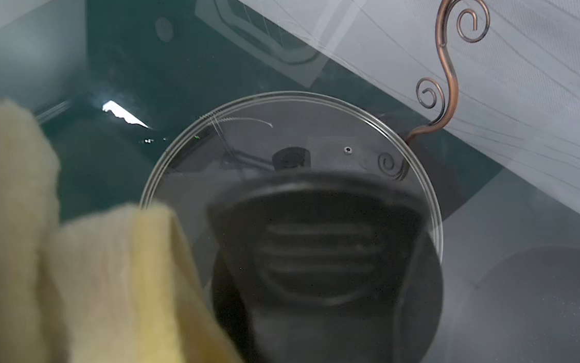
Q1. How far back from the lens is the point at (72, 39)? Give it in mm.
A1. About 630 millimeters from the camera.

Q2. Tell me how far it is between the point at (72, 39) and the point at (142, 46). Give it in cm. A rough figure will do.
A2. Estimated: 12 centimeters.

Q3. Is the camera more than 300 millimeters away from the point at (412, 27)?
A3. yep

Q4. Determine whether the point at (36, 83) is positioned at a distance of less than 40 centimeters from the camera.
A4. nope

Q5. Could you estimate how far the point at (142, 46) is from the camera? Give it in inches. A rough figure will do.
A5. Around 25 inches.

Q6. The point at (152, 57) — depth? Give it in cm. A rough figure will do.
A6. It's about 62 centimeters away.

